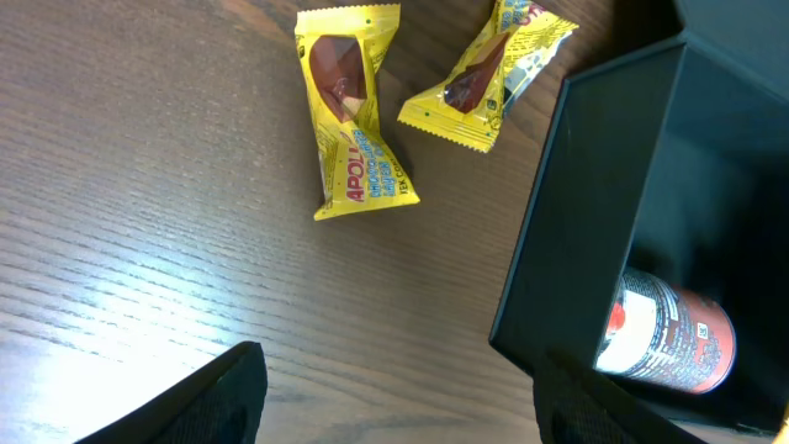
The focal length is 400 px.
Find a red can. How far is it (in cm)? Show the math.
Location: (670, 347)
Edge pixels: (657, 384), (686, 291)
Span in the image = √((686 - 657)² + (384 - 291)²) = 97 px
Actual span ≈ 5.6 cm
Depth = focal length × actual span / span in the image = 400 × 5.6 / 97 = 23.1 cm
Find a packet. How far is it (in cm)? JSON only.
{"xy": [343, 35], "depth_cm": 19.7}
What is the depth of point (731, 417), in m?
0.241
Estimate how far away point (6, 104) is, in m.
0.178
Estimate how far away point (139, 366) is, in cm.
20.1
